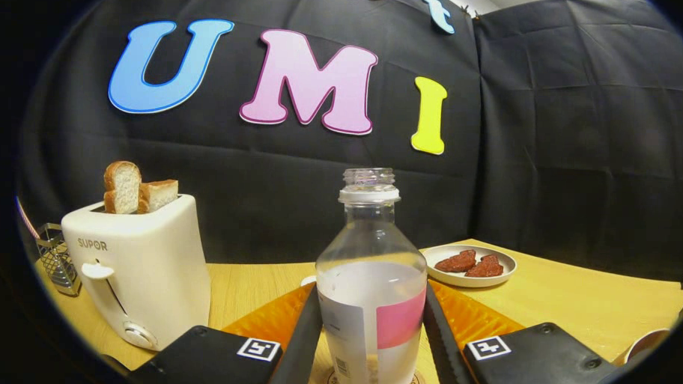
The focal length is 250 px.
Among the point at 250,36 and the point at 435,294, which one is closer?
the point at 435,294

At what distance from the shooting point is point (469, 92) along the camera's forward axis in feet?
2.935

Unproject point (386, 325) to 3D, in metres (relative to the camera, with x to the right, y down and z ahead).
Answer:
(0.019, 0.076, 0.103)

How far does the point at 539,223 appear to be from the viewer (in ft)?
2.418

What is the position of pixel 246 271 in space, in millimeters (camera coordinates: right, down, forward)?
(-161, 149, 368)

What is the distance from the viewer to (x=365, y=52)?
608 millimetres

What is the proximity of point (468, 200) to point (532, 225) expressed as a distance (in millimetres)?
307

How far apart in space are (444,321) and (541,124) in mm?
1077

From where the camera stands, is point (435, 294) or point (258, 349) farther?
point (435, 294)

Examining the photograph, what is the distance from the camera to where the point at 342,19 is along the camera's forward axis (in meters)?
0.562

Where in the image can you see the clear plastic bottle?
(371, 287)

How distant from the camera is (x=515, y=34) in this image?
0.765 metres

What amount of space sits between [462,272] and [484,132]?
84.0 cm

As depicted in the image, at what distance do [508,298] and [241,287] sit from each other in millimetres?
414

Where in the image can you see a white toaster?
(134, 277)

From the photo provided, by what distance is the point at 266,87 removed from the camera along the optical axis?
1.609ft

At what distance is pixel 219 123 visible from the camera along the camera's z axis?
45.3 centimetres

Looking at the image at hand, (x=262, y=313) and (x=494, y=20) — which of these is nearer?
(x=262, y=313)

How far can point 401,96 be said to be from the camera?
68.7 centimetres
